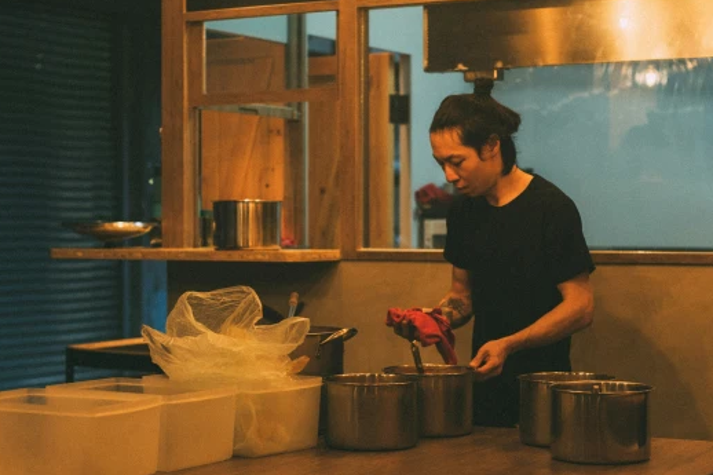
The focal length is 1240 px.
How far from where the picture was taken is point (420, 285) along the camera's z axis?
15.9ft

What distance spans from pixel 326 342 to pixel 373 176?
2201 millimetres

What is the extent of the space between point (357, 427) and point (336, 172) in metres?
2.56

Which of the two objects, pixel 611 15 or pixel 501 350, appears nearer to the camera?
pixel 501 350

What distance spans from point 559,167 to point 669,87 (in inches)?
22.2

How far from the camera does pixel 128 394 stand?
245cm

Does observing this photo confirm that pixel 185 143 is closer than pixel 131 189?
Yes

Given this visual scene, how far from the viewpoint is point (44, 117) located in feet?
25.0

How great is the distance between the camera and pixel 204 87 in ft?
18.0

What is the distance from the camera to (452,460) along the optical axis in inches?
102

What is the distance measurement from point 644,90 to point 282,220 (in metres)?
1.67

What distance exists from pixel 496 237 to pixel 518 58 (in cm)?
141

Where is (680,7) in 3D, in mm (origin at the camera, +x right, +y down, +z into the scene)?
(1159, -822, 4443)

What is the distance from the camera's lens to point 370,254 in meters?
4.96

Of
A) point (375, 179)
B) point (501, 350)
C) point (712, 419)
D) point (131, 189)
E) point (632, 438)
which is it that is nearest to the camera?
point (632, 438)

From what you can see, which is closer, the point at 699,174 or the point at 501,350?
the point at 501,350

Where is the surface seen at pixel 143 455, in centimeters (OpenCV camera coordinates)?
(-40, 41, 235)

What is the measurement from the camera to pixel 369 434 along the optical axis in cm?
267

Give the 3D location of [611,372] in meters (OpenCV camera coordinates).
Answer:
(0.93, 0.49, 4.49)

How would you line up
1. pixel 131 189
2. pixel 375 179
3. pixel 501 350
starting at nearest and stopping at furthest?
pixel 501 350
pixel 375 179
pixel 131 189

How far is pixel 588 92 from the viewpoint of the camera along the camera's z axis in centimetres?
472

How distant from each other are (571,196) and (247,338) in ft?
7.77

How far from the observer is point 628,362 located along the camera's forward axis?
175 inches
